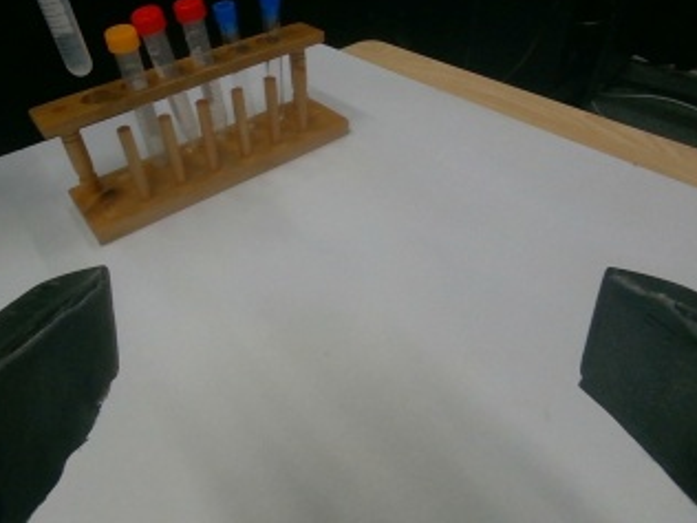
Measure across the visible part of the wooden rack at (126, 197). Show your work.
Actual span: about 20.2 cm
Opposite edges: (75, 173), (307, 96)
Span in the image = sqrt((307 - 75)^2 + (173 - 96)^2) = 244 px
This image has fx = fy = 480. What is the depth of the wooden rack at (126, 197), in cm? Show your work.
Depth = focal length * actual span / span in the image = 480 * 20.2 / 244 = 39.7 cm
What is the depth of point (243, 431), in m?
0.241
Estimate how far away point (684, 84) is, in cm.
169.6
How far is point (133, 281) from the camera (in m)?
0.324
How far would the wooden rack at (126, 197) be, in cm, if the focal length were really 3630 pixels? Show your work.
Depth = focal length * actual span / span in the image = 3630 * 20.2 / 244 = 300.5 cm
